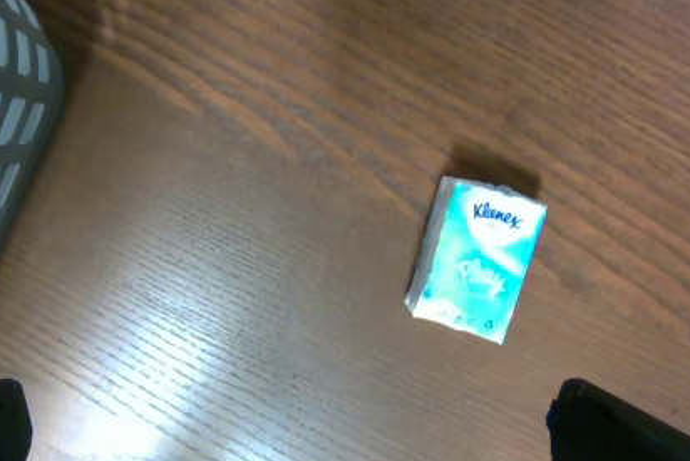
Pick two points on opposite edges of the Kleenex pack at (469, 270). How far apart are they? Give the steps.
Real size: about 7.6 cm
Edges: (451, 327), (497, 185)
Size in the image = sqrt((497 - 451)^2 + (327 - 185)^2) = 149 px
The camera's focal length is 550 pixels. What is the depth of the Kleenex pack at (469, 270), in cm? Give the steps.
Distance = focal length * real size / size in the image = 550 * 7.6 / 149 = 28.1 cm
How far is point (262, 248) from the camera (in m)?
0.31
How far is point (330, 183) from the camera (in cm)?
30.5
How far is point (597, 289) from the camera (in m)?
0.30
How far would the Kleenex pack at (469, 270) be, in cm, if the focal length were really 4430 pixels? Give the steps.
Distance = focal length * real size / size in the image = 4430 * 7.6 / 149 = 226.0 cm
